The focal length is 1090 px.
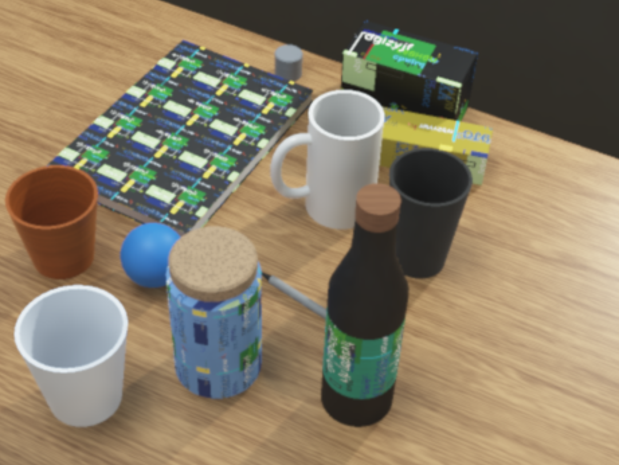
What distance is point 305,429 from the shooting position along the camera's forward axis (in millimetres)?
879

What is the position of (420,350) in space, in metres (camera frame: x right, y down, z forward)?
(0.096, 0.101, 0.938)

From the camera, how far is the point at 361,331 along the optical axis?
79.1 cm

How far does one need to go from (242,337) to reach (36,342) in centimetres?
16.1

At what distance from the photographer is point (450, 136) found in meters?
1.072

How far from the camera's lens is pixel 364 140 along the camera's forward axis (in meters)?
0.956

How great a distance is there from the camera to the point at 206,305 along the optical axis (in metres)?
0.808

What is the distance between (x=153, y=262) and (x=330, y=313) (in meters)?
0.202

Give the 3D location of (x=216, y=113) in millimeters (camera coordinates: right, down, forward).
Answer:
(-94, -121, 1117)

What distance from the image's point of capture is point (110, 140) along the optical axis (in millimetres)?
1084

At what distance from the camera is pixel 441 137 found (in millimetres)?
1070

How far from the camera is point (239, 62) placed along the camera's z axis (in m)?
1.176

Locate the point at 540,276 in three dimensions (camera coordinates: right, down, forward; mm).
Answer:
(213, 40, 1000)

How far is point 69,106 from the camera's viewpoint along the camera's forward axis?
114.0 cm
